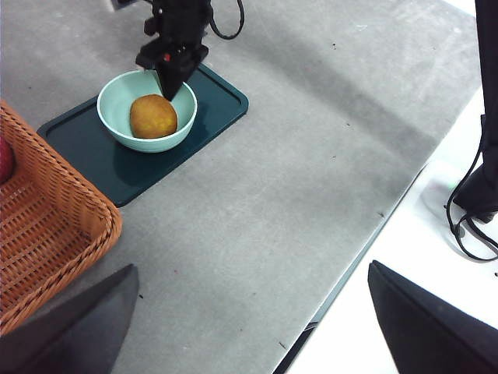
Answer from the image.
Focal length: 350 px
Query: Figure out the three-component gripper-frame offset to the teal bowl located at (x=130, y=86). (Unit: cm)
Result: 16.7 left, 3.2 up, 38.6 forward
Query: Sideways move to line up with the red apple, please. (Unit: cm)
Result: 27.2 left
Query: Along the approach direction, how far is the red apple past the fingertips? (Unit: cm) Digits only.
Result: 27.0
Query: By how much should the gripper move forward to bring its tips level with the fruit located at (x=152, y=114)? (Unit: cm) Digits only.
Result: 35.1
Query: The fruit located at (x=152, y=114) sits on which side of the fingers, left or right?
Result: left
